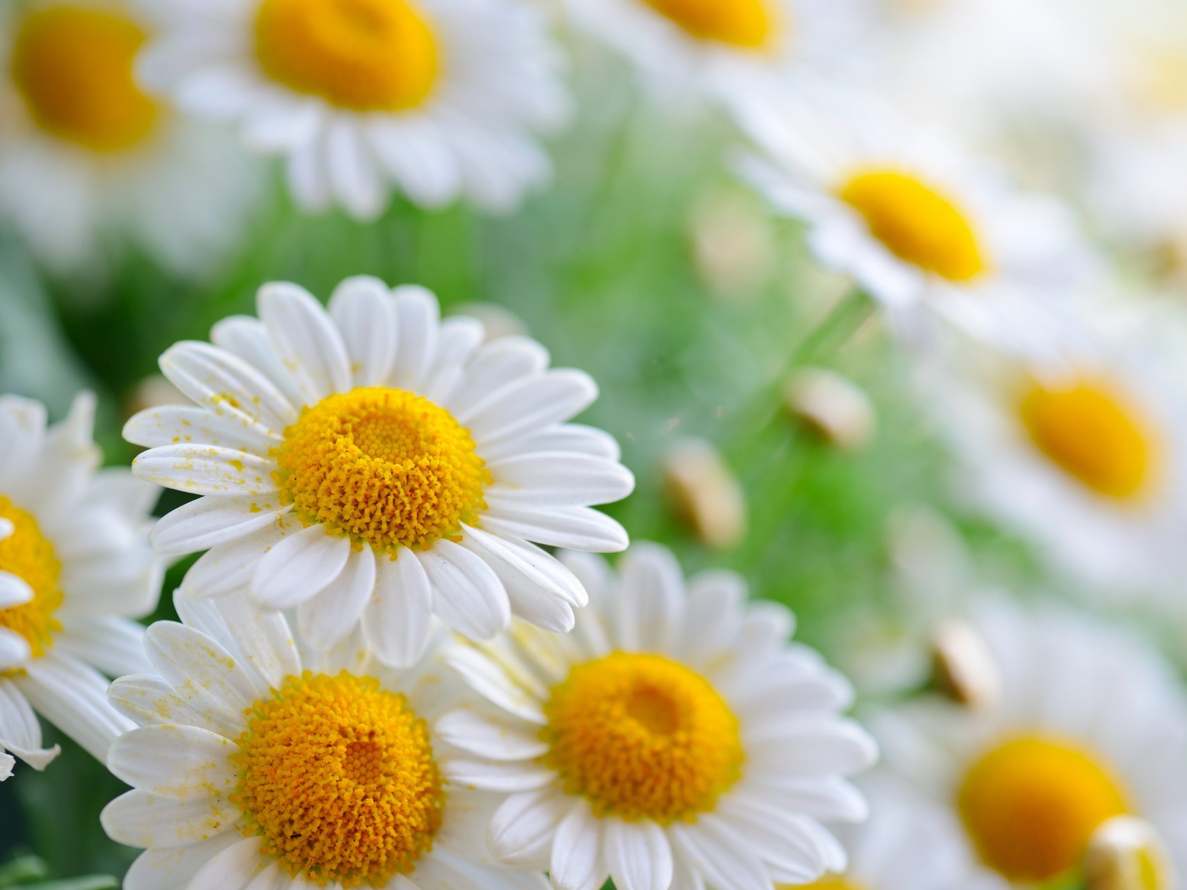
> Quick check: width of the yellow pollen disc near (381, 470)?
About 1.6cm.
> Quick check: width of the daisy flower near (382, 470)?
About 3.8cm.
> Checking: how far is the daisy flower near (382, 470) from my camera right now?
About 14.1cm.
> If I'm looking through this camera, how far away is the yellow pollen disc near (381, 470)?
About 14.1cm.
